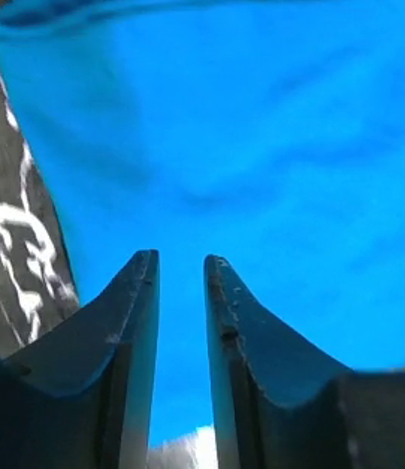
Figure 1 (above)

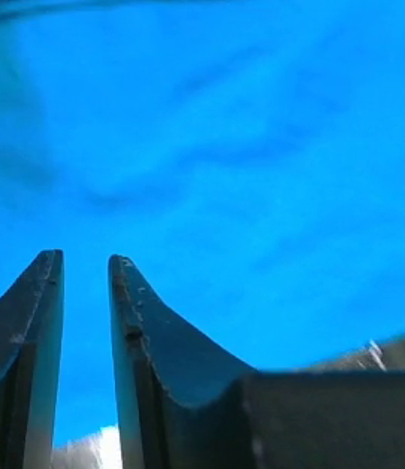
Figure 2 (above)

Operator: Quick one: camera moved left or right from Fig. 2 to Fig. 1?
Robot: left
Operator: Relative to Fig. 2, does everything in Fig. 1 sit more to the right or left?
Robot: right
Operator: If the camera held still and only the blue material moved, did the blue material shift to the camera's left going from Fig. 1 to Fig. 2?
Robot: yes
